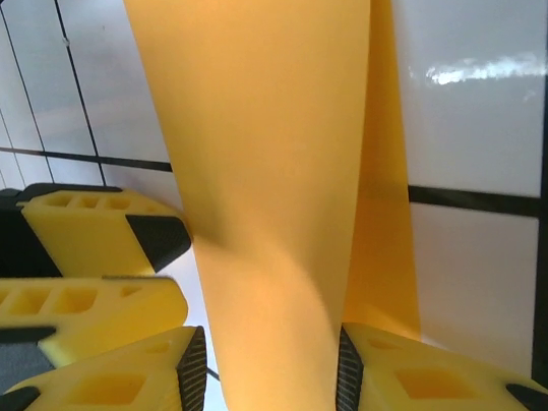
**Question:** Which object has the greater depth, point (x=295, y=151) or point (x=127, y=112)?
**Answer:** point (x=127, y=112)

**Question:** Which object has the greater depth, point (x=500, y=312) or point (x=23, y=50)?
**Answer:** point (x=23, y=50)

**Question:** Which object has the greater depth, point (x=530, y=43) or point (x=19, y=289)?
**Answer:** point (x=19, y=289)

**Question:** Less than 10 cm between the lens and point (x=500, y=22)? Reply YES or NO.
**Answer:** YES

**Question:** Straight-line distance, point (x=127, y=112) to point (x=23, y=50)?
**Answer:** 13.3 cm

